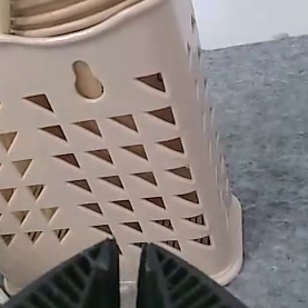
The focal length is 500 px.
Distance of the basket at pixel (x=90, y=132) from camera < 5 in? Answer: no
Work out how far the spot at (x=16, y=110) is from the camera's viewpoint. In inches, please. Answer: 8.5 in
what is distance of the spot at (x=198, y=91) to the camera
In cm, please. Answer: 21.5 cm
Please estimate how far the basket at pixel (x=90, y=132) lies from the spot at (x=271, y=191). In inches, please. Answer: 5.3 in
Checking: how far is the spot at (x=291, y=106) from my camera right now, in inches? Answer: 14.4 in
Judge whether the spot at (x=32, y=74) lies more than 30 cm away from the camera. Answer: no
